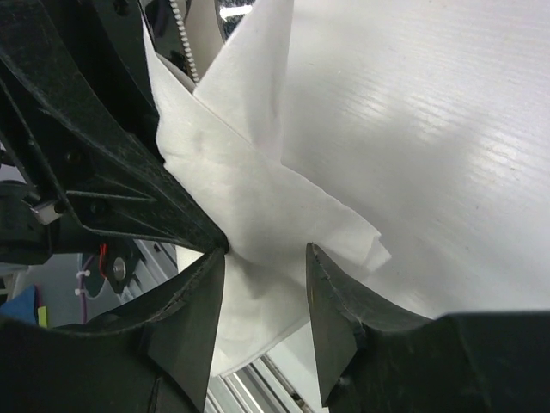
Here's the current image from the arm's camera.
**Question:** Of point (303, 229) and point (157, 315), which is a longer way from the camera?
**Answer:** point (303, 229)

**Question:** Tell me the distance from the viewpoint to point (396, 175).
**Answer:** 21.2 cm

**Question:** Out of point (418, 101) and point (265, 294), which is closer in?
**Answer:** point (265, 294)

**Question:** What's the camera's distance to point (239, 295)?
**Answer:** 16.0 cm

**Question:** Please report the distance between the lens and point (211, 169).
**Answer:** 12.8 cm

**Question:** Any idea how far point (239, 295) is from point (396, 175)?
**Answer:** 12.3 cm

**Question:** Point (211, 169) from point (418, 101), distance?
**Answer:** 14.4 cm

